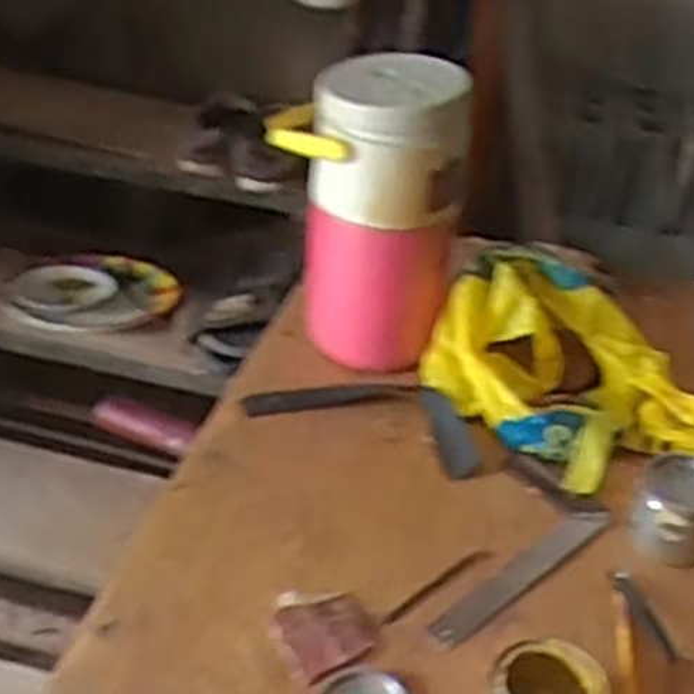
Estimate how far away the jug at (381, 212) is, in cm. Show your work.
Endpoints: (377, 52), (363, 371)
Actual span ≈ 29.9 cm
Apparent span = √((377 − 363)² + (371 − 52)²) = 319 px
Focal length ≈ 1000 px
Depth = focal length × actual span / apparent span = 1000 × 29.9 / 319 = 93.7 cm
